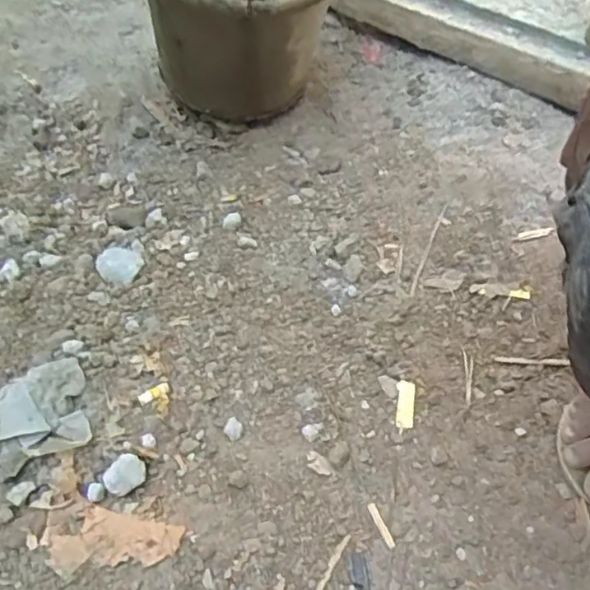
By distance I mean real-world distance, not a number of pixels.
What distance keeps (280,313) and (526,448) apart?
0.278 m

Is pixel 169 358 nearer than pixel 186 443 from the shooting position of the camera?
No

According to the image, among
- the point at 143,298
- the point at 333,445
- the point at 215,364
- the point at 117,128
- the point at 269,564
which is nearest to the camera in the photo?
the point at 269,564

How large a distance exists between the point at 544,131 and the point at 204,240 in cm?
44.8

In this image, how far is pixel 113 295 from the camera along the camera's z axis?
0.682m

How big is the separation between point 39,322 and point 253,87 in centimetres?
41.1

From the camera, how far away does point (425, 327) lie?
2.049 ft

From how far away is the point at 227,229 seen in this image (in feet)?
2.421

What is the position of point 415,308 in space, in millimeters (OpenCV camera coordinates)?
(125, 16, 635)

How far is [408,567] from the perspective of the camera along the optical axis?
1.552 ft

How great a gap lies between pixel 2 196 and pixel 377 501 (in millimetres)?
618

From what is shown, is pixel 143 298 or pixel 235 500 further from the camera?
pixel 143 298

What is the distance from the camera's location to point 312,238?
718mm

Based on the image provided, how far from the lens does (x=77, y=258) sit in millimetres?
718

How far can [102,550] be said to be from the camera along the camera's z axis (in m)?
0.492

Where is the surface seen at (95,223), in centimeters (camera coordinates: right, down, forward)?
(-24.4, -8.6, 75.5)

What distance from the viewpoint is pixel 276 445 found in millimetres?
551

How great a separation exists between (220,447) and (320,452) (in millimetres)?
93

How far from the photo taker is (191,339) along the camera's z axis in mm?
634

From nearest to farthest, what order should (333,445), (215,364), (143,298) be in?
(333,445) → (215,364) → (143,298)

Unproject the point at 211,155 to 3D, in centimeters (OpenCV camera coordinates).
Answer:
(-11.3, -18.6, 84.6)

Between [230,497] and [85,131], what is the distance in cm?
58.2

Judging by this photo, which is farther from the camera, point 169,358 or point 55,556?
point 169,358
